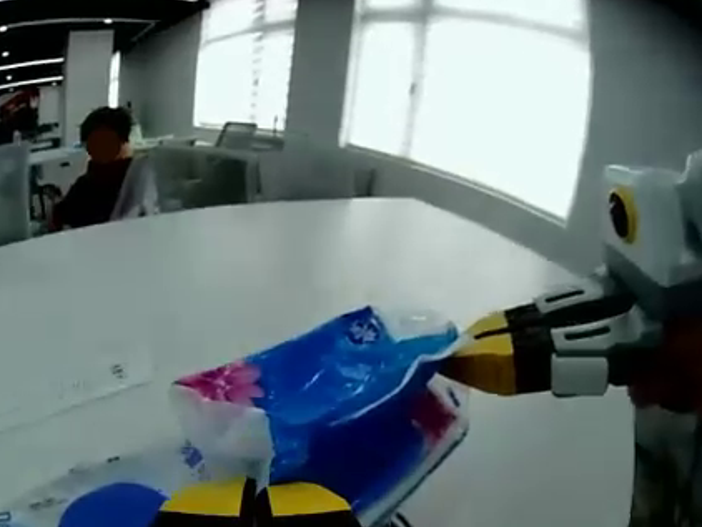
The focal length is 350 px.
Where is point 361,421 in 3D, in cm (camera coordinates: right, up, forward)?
(0.6, -5.9, 12.5)

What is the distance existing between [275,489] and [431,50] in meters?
2.747

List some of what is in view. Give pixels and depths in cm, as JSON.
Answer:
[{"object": "blue tissue pack", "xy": [328, 398], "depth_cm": 13.0}]

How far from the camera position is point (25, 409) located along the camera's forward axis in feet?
0.726

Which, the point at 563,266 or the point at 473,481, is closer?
the point at 473,481

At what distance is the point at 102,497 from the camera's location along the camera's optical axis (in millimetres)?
180

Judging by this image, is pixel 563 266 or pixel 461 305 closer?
pixel 461 305

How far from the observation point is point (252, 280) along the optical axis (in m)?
0.524

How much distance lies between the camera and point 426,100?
2368 millimetres

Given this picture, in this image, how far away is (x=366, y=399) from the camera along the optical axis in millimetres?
131

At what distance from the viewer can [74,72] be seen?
134.55 inches

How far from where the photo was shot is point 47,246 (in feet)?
1.691

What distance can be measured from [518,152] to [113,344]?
2.314m

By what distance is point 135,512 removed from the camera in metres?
0.180

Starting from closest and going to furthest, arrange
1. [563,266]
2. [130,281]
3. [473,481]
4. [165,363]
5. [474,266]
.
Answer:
[473,481] < [165,363] < [130,281] < [474,266] < [563,266]

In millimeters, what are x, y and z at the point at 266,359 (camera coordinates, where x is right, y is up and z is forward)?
(-36, -42, 146)

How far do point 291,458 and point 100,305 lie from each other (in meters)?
0.436

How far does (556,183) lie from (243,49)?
338.4 centimetres
